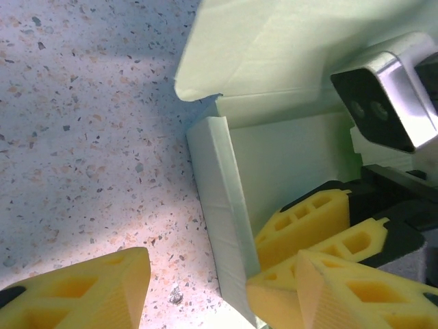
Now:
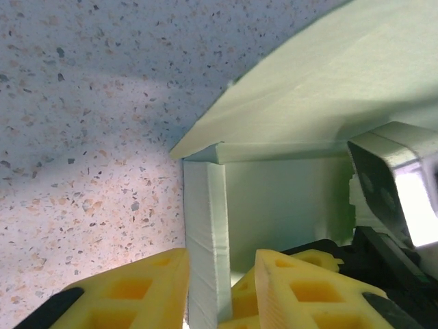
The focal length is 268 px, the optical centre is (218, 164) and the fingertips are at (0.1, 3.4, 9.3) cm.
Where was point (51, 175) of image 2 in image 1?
[49, 143]
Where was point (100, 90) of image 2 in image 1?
[84, 55]
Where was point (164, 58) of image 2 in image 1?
[141, 21]
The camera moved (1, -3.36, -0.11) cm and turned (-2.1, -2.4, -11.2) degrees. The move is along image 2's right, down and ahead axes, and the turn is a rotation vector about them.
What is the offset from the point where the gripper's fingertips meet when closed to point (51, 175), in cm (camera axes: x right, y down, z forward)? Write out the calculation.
Same point in image 1: (49, 143)
Lens distortion: small
Without the rotation = (49, 143) rotated by (2.1, 2.4, 11.2) degrees = (71, 103)
Parallax in y = 103 − 175 = -72 px
Pixels from centre = 103 − 164 = -61 px
Depth = (focal length × move down − pixels from centre × move ahead) / parallax = (268 × (-3.36) − (-61) × (-0.11)) / (-72) = (-900.48 − 6.71) / (-72) = -907.19 / (-72) = 12.6 cm
Right of the camera = (x − centre x) × depth / focal length = (51 − 218) × 12.6 / 268 = -7.9 cm
Down from the camera = (y − centre y) × depth / focal length = (175 − 164) × 12.6 / 268 = 0.5 cm
Offset = (right, down, depth) − fingertips = (-7.9, 0.5, 12.6) − (0.1, 3.4, 9.3) = (-8.0, -2.9, 3.3) cm
Between the fingers? no
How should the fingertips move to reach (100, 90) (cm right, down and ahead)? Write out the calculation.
Same point in image 1: (84, 55)
Lens distortion: small
Without the rotation = (84, 55) rotated by (2.1, 2.4, 11.2) degrees = (120, 23)
Parallax in y = 23 − 90 = -67 px
Pixels from centre = 23 − 164 = -141 px
Depth = (focal length × move down − pixels from centre × move ahead) / parallax = (268 × (-3.36) − (-141) × (-0.11)) / (-67) = (-900.48 − 15.51) / (-67) = -915.99 / (-67) = 13.7 cm
Right of the camera = (x − centre x) × depth / focal length = (100 − 218) × 13.7 / 268 = -6.0 cm
Down from the camera = (y − centre y) × depth / focal length = (90 − 164) × 13.7 / 268 = -3.8 cm
Offset = (right, down, depth) − fingertips = (-6.0, -3.8, 13.7) − (0.1, 3.4, 9.3) = (-6.1, -7.2, 4.4) cm
Between the fingers? no
